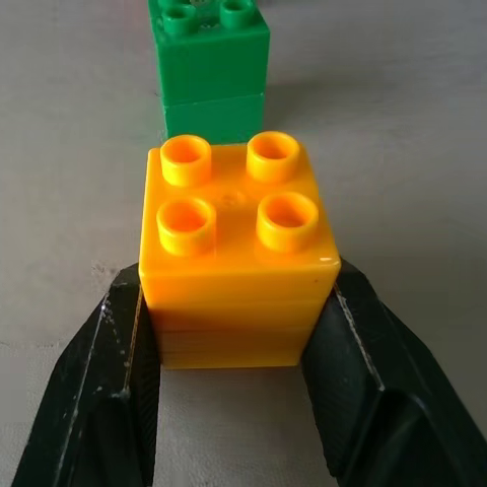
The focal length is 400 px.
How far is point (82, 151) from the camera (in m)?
0.132
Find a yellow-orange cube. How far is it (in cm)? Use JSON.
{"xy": [233, 255], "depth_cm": 6.9}
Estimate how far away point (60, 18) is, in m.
0.180
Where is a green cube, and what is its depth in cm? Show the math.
Pixel: (209, 61)
Edge pixels: (157, 52), (267, 52)
Apparent size = 267 − 157 = 110 px
True size ≈ 3.1 cm
Depth = focal length × true size / apparent size = 400 × 3.1 / 110 = 11.3 cm
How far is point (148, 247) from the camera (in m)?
0.072
